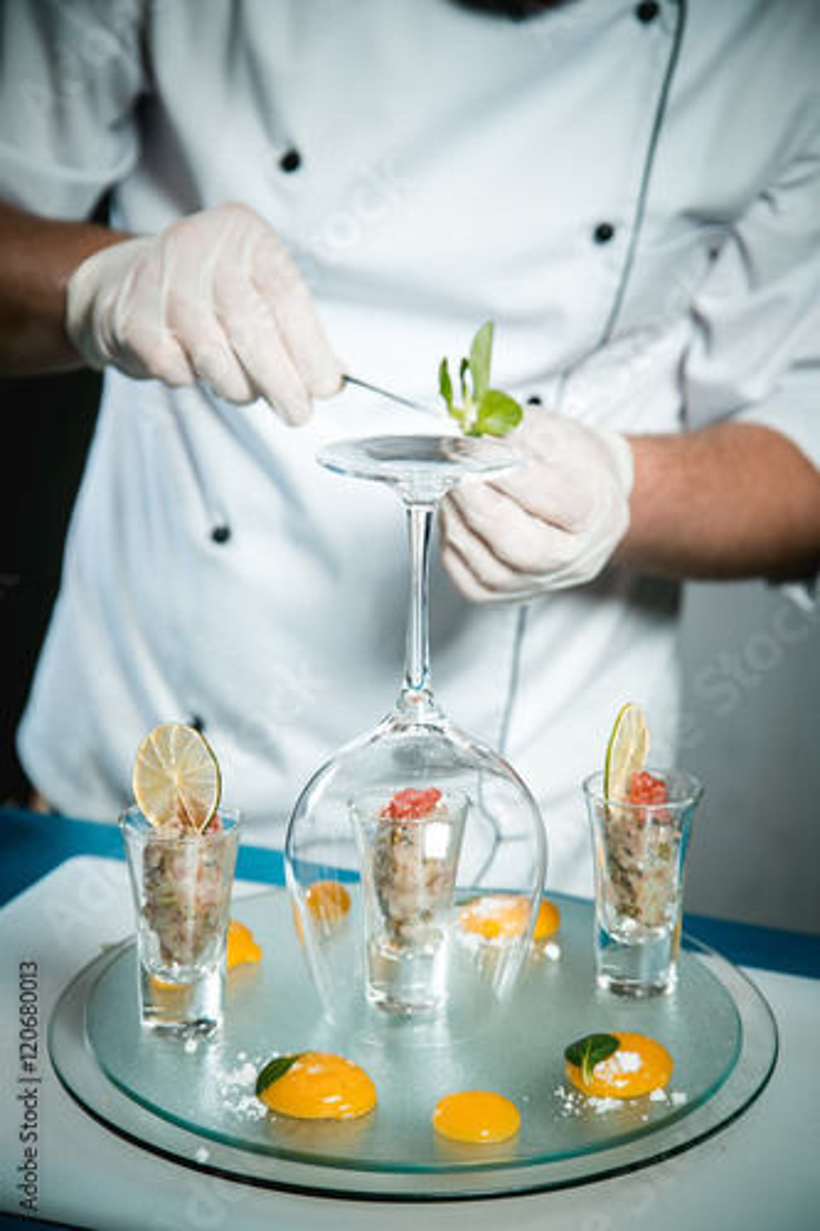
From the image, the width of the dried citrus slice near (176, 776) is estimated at 38 mm.
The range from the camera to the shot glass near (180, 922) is 852 mm.
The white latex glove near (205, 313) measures 100 mm across.
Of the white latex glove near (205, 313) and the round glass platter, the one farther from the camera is the white latex glove.
